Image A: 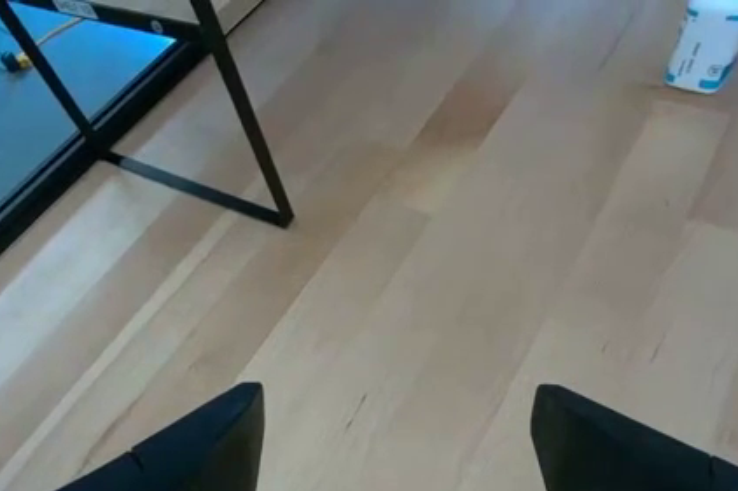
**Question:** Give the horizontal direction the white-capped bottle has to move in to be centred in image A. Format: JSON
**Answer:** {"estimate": "left"}

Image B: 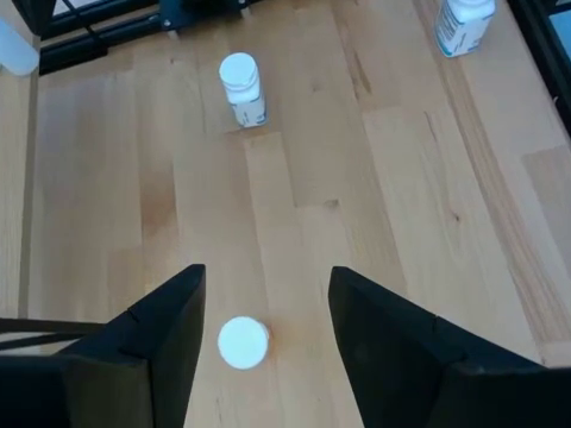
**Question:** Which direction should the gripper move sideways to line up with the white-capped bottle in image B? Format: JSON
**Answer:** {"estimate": "right"}

